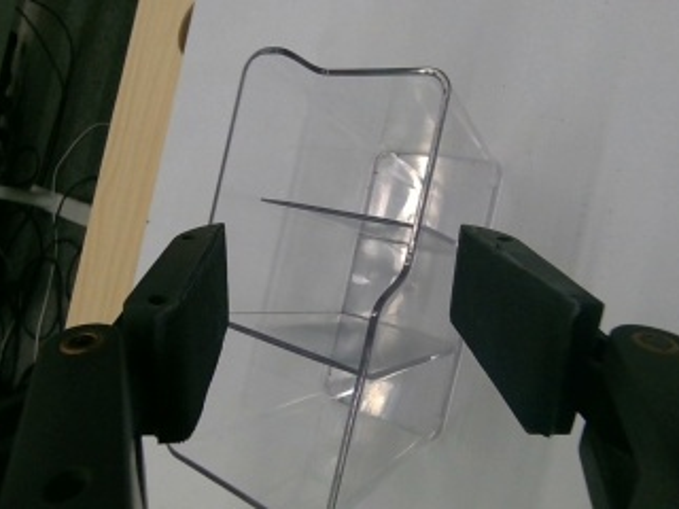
Q1. Say how far pixel (132, 189) is from pixel (124, 115). In cm, please. Digits only.
A1. 6.5

Q2. is pixel (595, 253) further away than 10cm from cam
A2. yes

Q3. If I'm looking through this camera, how far away is pixel (124, 115) (cm)? Digits only.
A3. 35.4

Q4. Compute the depth of pixel (578, 68) in camera coordinates. In cm, please. Digits only.
A4. 19.2

Q5. is pixel (584, 361) closer than 4cm to the camera
A5. no

Q6. Judging from the image, how far is pixel (584, 361) from pixel (225, 211) (cm)? Digits only.
A6. 11.0

Q7. What's the camera depth reading for pixel (132, 189) (cm)? Digits only.
A7. 33.8

Q8. Can you tell how far pixel (225, 211) is from the camera (cm)? Digits only.
A8. 14.9

